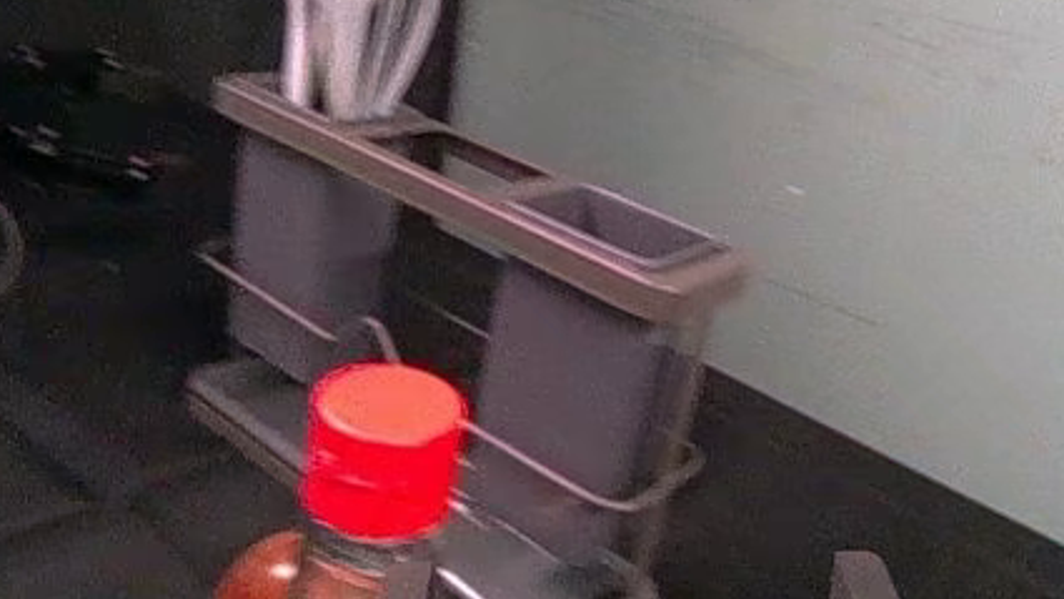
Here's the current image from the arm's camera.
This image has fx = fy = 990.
How far back from the lens is the red cap? Use cm. Return JSON.
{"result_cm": 18.0}

Give your best guess for how wide the red cap is. Use cm. Return JSON.
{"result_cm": 2.8}

